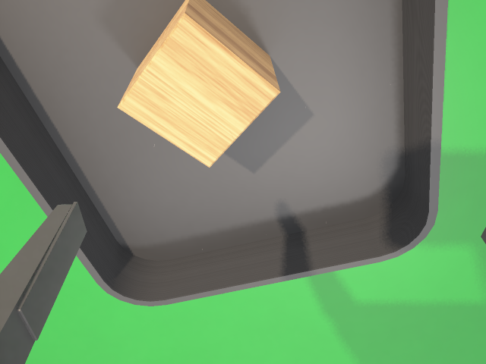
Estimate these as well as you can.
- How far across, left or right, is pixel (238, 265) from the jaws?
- 1.3 cm left
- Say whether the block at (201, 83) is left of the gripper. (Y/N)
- Y
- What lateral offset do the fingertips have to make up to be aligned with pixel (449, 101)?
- 10.0 cm right
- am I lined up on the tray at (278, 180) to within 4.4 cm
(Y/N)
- N
